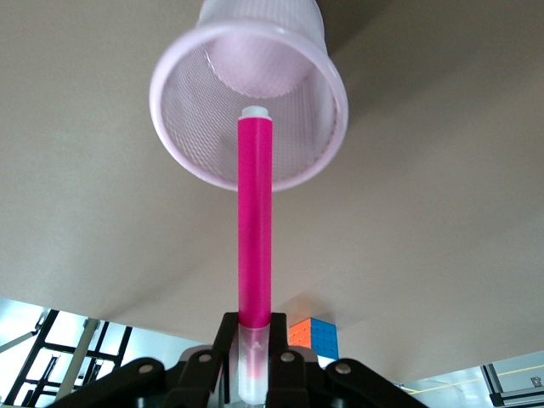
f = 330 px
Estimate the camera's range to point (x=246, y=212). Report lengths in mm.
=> approximately 140 mm
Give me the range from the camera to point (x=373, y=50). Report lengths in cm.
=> approximately 21 cm
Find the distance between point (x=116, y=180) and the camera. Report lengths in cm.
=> approximately 31 cm
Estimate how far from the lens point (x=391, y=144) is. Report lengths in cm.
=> approximately 27 cm
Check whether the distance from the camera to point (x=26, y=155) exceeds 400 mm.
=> no
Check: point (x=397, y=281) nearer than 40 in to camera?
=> yes
